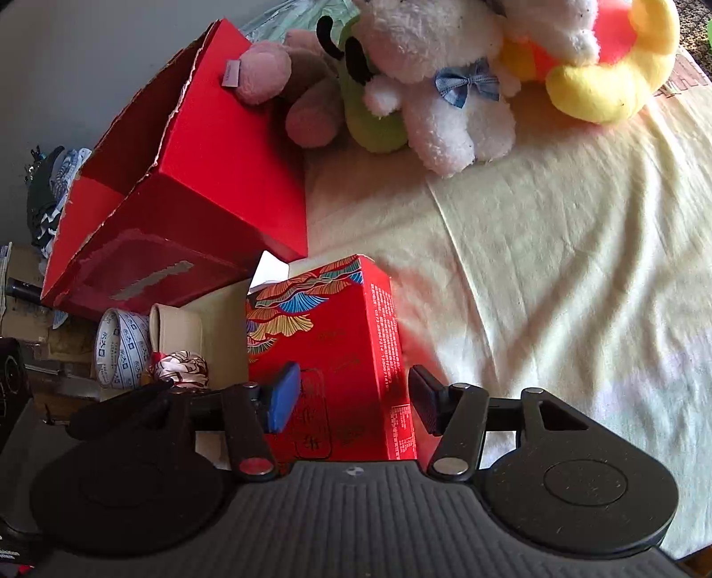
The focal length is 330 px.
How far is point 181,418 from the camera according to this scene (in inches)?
2.51

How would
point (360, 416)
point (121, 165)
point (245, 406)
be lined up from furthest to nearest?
point (121, 165) > point (360, 416) > point (245, 406)

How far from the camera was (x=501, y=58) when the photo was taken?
6.04 inches

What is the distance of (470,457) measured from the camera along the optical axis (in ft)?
0.193

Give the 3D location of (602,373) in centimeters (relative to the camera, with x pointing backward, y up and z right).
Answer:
(-12.9, -4.3, 12.3)

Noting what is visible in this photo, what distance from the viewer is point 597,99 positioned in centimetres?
12.1

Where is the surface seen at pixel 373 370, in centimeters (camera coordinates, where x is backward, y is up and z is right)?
(-13.8, -3.5, 0.7)

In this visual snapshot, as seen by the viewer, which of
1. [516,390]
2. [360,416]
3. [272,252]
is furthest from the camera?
[272,252]

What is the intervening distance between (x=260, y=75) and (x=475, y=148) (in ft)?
0.478

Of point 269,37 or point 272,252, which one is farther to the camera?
point 269,37

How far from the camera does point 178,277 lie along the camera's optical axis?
0.236 meters

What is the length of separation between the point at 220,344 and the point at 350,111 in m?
0.202

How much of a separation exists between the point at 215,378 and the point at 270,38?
19.54 inches

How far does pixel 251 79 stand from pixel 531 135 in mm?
188

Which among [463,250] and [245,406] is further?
[463,250]

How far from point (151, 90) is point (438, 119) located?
0.282 meters

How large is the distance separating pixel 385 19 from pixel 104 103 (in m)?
0.871

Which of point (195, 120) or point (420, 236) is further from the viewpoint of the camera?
point (420, 236)

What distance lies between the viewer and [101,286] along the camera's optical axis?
221 millimetres

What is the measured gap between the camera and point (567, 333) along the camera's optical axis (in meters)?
0.144

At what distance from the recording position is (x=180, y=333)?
0.776 ft

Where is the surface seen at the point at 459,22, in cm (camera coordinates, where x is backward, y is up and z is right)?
(-11.7, 12.9, 5.0)

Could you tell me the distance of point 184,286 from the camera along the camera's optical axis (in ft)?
0.827
